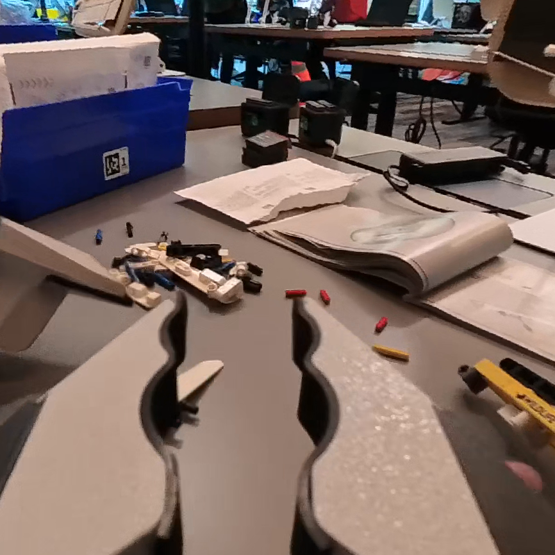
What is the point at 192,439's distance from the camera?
0.247m

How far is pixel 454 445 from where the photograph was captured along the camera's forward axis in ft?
0.276

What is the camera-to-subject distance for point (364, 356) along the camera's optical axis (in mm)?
108

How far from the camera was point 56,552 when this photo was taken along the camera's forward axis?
0.062 m

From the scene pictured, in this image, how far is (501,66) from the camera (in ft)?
1.517

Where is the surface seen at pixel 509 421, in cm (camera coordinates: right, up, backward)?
(11.0, -7.1, -24.7)

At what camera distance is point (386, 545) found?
0.066 meters

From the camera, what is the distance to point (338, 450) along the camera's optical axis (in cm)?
8.2

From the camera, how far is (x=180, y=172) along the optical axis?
2.217 feet

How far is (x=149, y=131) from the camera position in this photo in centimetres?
62.3
